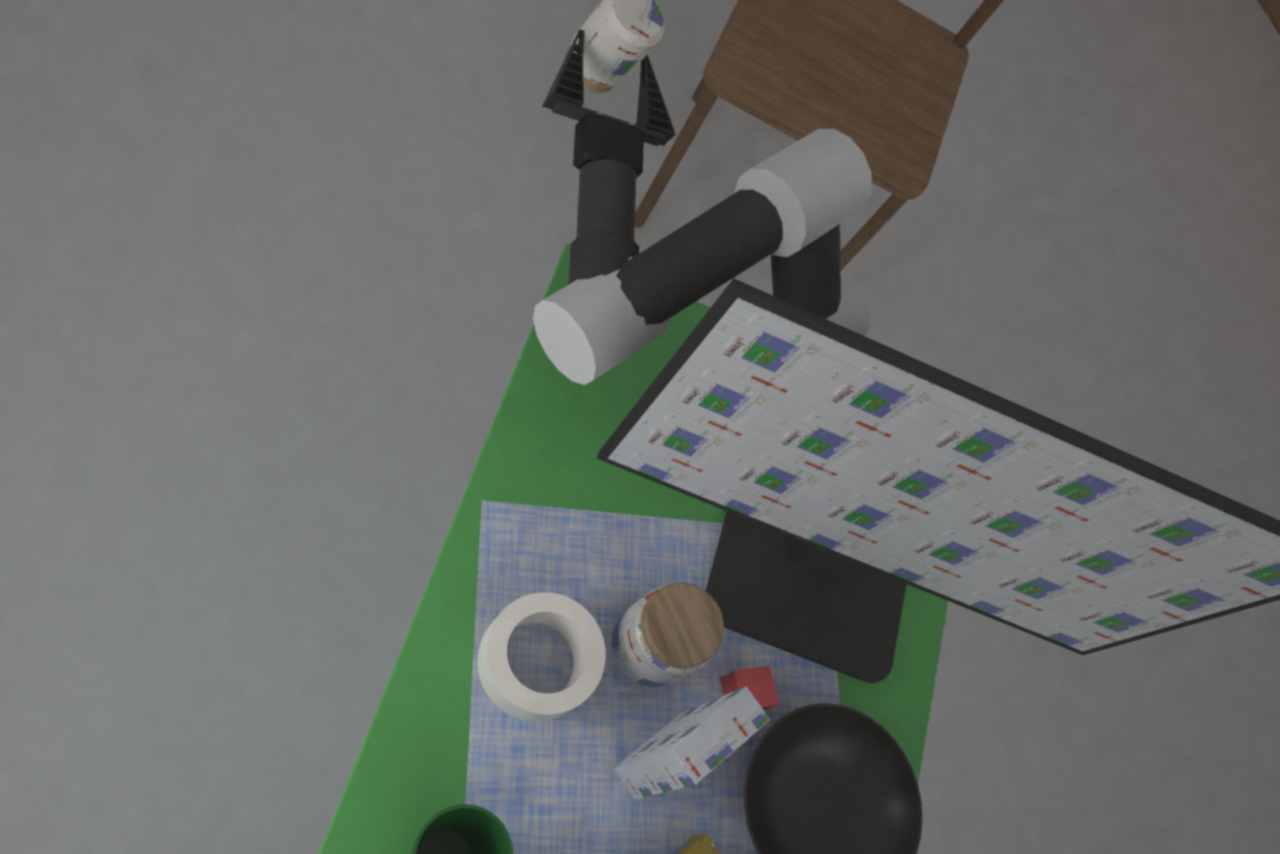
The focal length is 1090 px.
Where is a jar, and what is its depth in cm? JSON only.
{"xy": [618, 40], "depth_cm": 101.6}
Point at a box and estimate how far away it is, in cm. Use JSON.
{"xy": [692, 744], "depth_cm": 89.9}
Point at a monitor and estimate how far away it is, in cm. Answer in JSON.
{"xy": [920, 498], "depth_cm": 93.8}
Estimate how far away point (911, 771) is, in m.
1.08
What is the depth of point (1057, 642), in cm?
112.7
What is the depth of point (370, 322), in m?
1.98
